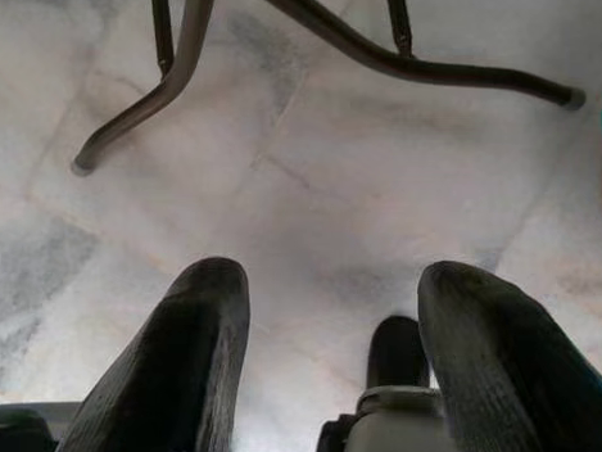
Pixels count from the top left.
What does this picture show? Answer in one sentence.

Two dark gripper fingers point down over a pale, marble-like tiled floor, with dark curved metal legs of a piece of furniture at the top.

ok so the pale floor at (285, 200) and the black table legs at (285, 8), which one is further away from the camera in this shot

the pale floor

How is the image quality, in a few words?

Rather dim, soft and slightly blurry.

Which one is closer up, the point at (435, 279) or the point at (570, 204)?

the point at (435, 279)

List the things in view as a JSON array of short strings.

["pale marble-like tiled floor", "dark curved metal furniture legs", "two dark gripper fingers", "dark rounded object at the bottom", "greyish part at the bottom edge"]

